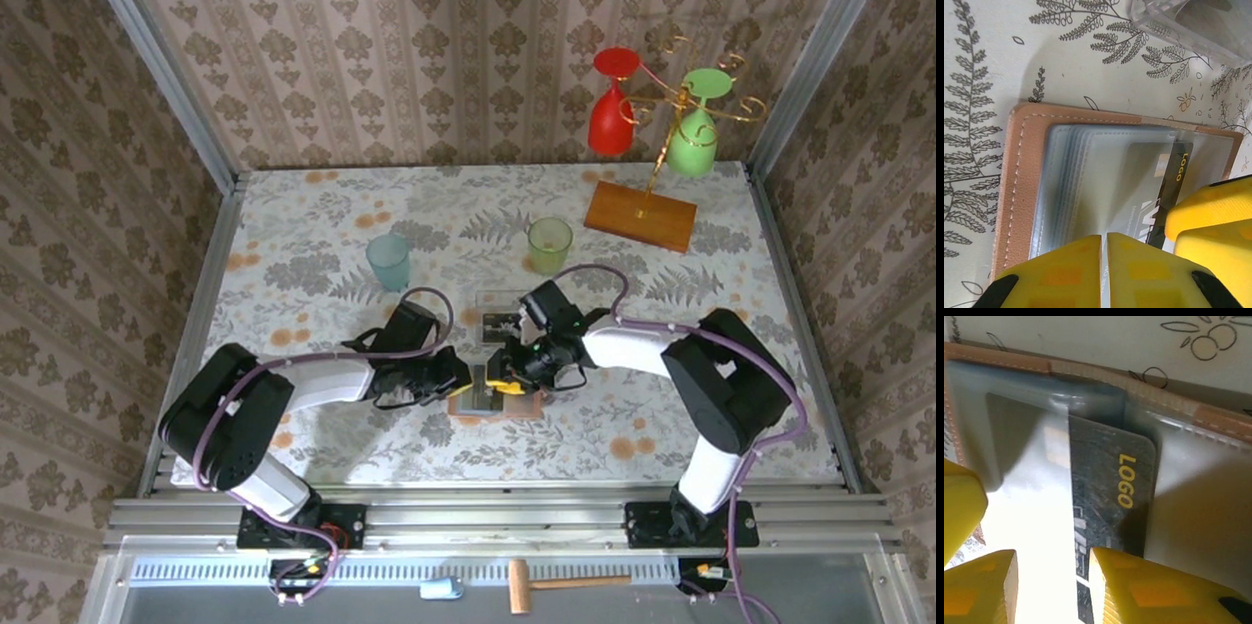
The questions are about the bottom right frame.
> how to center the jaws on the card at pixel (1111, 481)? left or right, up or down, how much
right: 16 millimeters, up: 23 millimeters
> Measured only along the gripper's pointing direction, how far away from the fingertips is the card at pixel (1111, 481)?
7 millimeters
